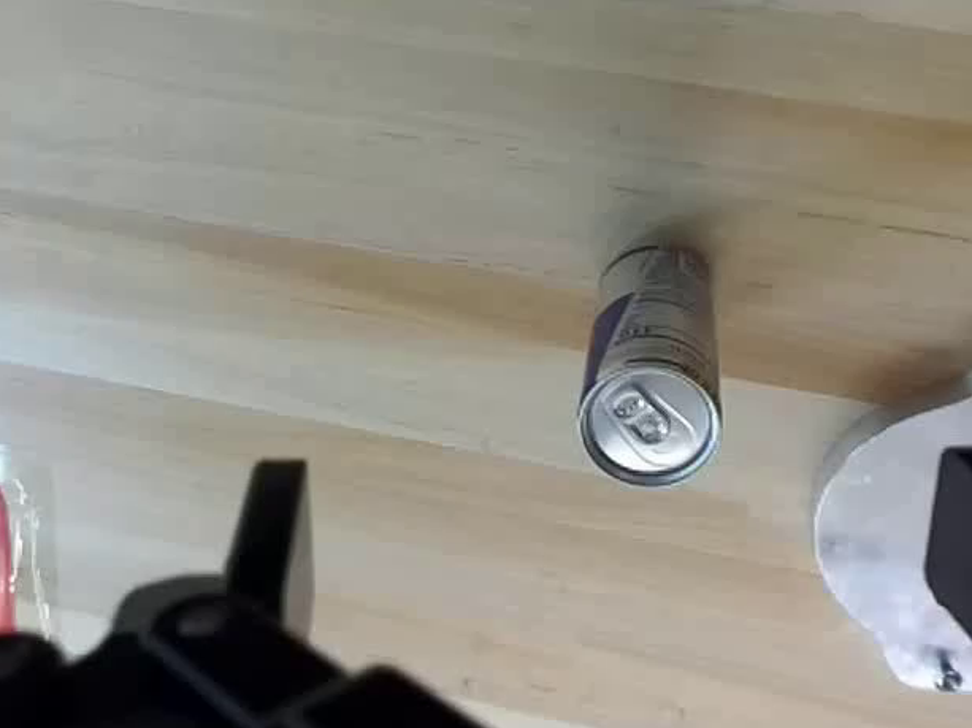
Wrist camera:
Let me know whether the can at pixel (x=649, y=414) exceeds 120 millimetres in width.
no
